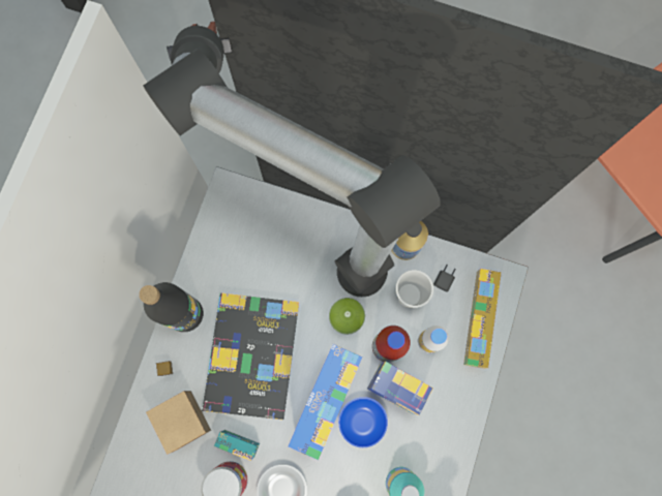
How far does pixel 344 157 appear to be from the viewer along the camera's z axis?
85.3 centimetres

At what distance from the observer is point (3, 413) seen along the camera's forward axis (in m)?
1.037

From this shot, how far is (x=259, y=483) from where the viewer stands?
134.1 centimetres

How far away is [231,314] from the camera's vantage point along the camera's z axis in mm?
1405

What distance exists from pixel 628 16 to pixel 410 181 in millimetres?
2204

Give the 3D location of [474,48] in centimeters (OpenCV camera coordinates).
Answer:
(21.6, -30.1, 101.8)

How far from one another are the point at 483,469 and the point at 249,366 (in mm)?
1194

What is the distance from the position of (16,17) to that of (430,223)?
68.70 inches

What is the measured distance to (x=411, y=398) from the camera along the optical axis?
4.102 feet

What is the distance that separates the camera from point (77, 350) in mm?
1241

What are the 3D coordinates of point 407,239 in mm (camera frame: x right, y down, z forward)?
(150, -17, 1335)

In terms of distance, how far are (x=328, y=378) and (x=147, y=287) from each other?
1.097 feet

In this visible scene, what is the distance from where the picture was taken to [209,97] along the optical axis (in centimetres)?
89.8

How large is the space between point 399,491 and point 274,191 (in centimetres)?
66.5

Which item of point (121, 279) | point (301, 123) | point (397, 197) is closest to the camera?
point (397, 197)

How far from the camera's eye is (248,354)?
54.66 inches

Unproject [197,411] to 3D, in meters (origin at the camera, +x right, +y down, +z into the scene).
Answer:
(-0.261, 0.319, 1.339)

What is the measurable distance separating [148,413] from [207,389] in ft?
0.400

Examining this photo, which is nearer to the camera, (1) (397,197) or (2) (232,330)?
(1) (397,197)

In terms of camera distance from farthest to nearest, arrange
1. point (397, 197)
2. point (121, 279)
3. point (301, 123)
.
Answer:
point (301, 123), point (121, 279), point (397, 197)

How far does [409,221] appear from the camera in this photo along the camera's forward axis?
2.731 feet
